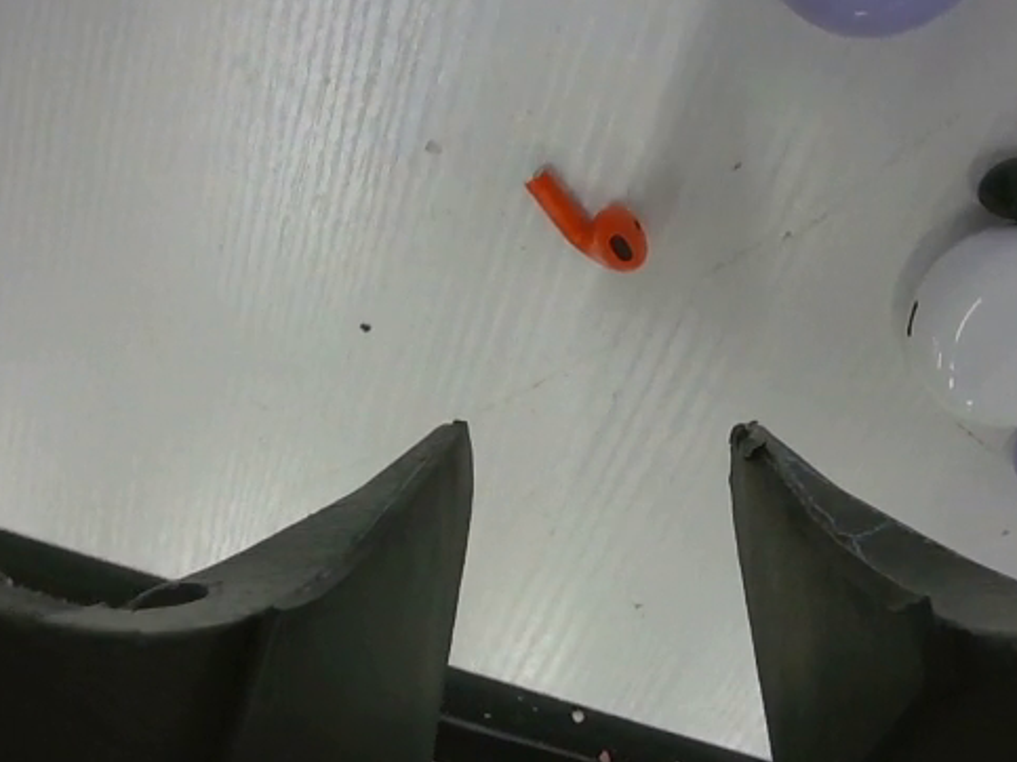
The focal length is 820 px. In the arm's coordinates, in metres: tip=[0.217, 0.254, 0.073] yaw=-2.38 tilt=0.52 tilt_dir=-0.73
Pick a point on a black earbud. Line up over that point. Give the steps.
Black earbud: at (1015, 188)
Going straight down, the gripper lands at: (612, 326)
Gap right in the picture ≈ 0.089 m
Gap up in the picture ≈ 0.038 m
Picture right, in the arm's axes = (cos(yaw), sin(yaw)) = (cos(-2.38), sin(-2.38)) = (-0.724, -0.690)
Picture up, in the arm's axes = (-sin(yaw), cos(yaw)) = (0.690, -0.724)
Move = gap right · picture right + gap up · picture up = 0.089 · (-0.724, -0.690) + 0.038 · (0.690, -0.724) = (-0.038, -0.089) m
Target = tip + move = (0.217, 0.254) + (-0.038, -0.089) = (0.179, 0.165) m
Length of the move = √((-0.038)² + (-0.089)²) = 0.097 m
Lined up already (within 0.02 m)? 0.097 ≥ 0.02, so no
